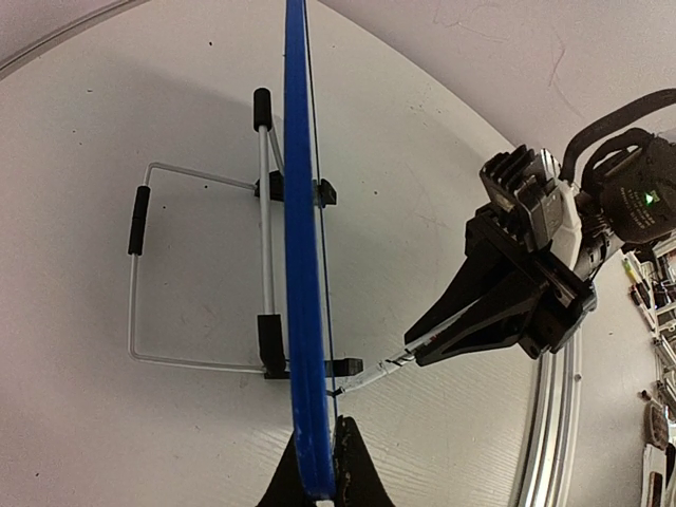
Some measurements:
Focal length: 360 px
[request] Which is the closer of the two, the point at (597, 261) or the point at (245, 141)?
[reply] the point at (597, 261)
[request] Which is the closer of the two, the point at (60, 17) or the point at (62, 435)?
[reply] the point at (62, 435)
[request] Which is the closer of the two, the point at (590, 71) or the point at (399, 222)?
[reply] the point at (399, 222)
[request] Measure the straight-line distance from the point at (590, 71) to the point at (399, 222). Measure in millimeters. No need to be exact.
[reply] 509 millimeters
[request] Tell me the distance from the viewpoint to the point at (400, 171). Measure in millimeters. No need to be exact.
[reply] 427 millimeters
[request] What distance separates the point at (400, 171) from the point at (62, 435) (millimeters)? No need to be exact.
[reply] 428 millimeters
